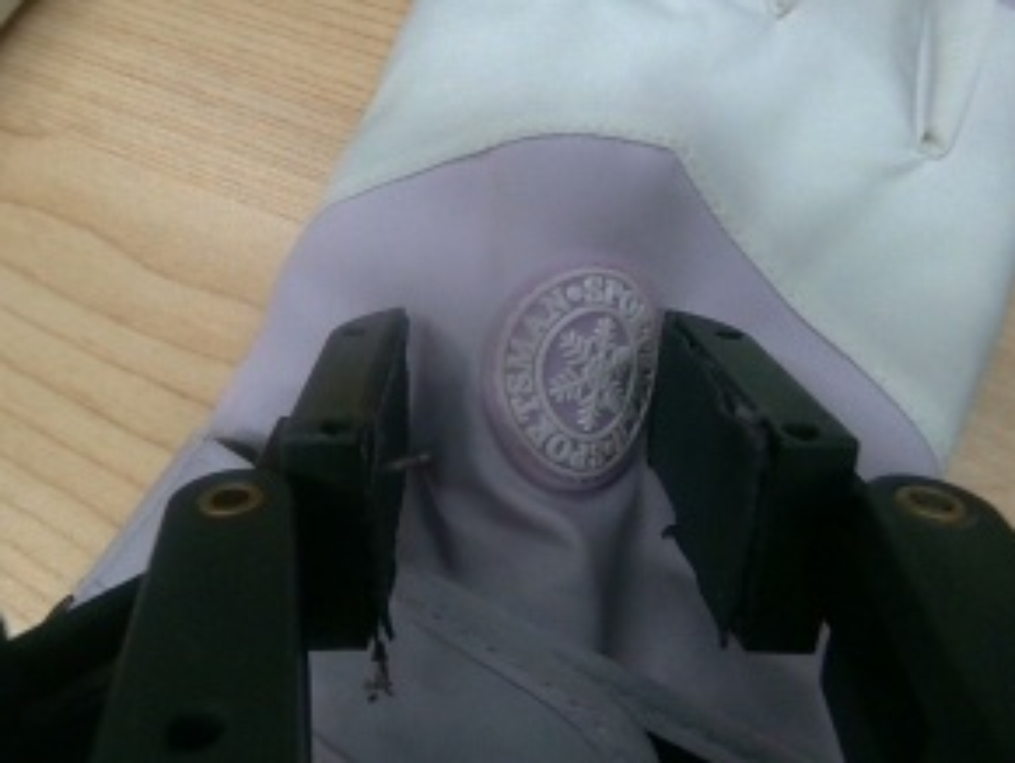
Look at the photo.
In image terms, the vertical direction the white glove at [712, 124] must move to reach the round embroidered badge is down.
the way the white glove has to move sideways to be horizontally centred in the shot: left.
